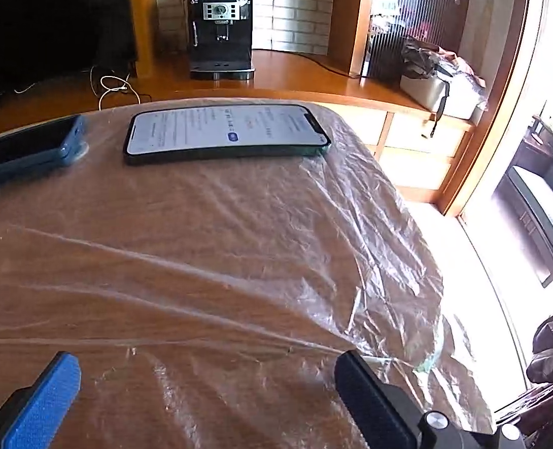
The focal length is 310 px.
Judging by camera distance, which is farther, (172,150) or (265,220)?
(172,150)

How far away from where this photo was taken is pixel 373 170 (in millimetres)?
216

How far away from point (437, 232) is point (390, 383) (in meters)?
1.479

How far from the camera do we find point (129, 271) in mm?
131

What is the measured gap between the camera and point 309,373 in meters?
0.111

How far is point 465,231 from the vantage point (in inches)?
56.88

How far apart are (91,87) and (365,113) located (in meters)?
1.025

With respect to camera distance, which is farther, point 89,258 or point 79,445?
point 89,258

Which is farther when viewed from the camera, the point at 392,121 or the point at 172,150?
the point at 392,121

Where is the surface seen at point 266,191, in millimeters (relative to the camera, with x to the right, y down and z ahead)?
(-5, -19, 181)

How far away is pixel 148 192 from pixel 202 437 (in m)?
0.133

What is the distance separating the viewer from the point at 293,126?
22.6 centimetres

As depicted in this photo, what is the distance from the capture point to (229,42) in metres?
0.968

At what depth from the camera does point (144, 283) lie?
128mm

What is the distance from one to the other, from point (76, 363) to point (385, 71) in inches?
60.71

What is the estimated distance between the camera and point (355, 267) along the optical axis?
0.497 ft

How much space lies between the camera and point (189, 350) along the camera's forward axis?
0.361ft

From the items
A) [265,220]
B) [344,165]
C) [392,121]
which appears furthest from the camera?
[392,121]

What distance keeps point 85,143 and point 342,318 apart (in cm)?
21.1

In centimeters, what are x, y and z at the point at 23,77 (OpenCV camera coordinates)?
(-95.0, -65.9, 85.3)

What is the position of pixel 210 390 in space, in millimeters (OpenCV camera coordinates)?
(-22, 60, 100)

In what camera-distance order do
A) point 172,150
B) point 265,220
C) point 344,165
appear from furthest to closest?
point 344,165 > point 172,150 > point 265,220

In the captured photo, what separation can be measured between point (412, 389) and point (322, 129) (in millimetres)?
198
